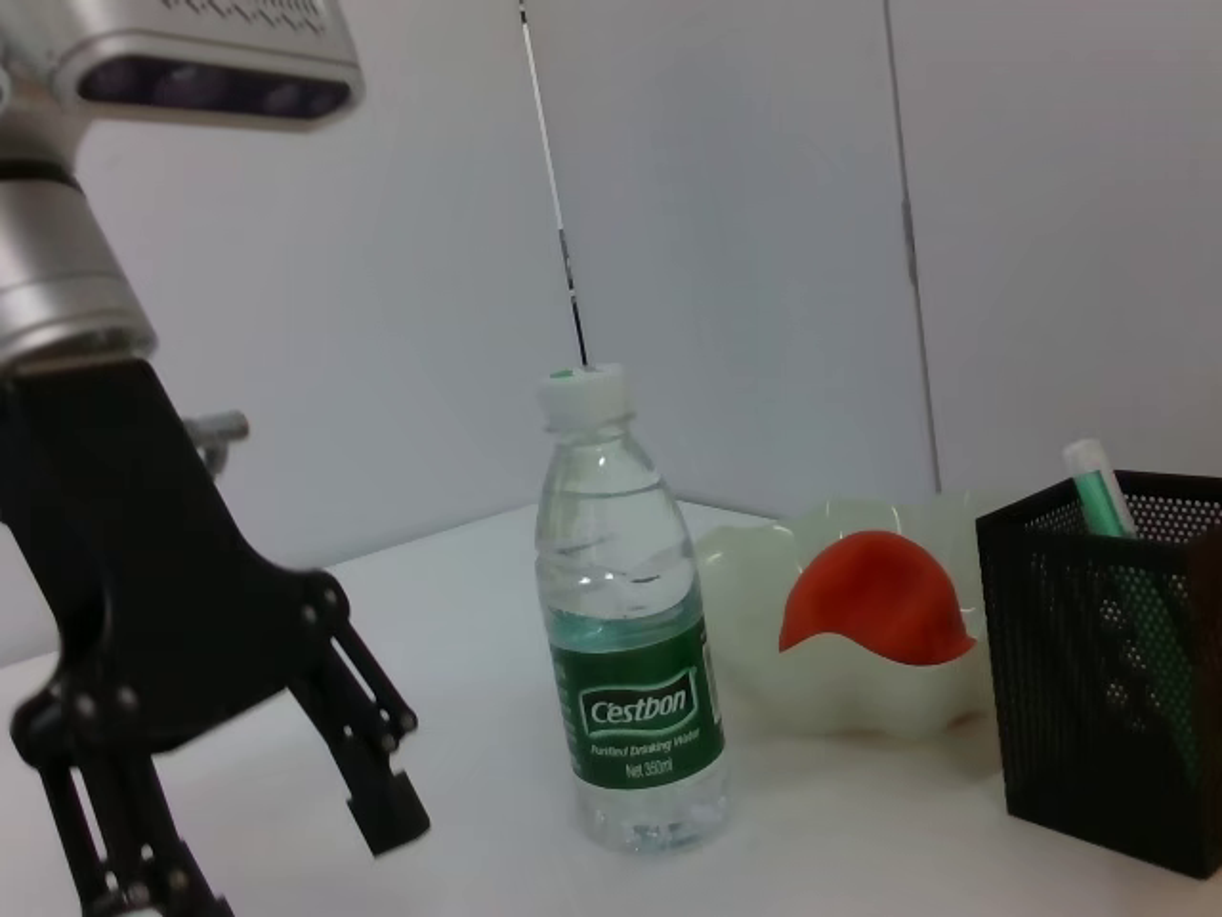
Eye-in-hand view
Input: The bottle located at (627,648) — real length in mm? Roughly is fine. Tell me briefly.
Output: About 177mm.
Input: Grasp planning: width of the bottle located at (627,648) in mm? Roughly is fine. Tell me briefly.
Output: It measures about 57mm.
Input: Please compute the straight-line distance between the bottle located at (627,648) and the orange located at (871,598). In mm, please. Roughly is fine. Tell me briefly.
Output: Roughly 142mm in a straight line.
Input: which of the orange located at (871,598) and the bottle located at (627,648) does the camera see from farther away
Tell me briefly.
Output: The orange, I'd say.
